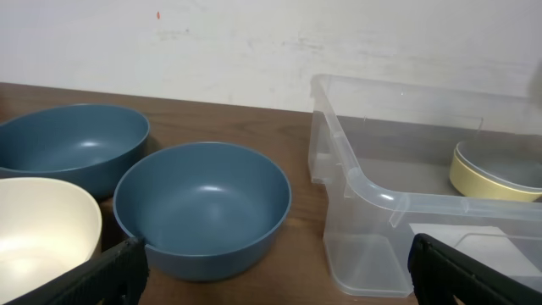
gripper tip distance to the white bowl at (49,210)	10.5 in
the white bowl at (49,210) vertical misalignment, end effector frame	3.5 in down
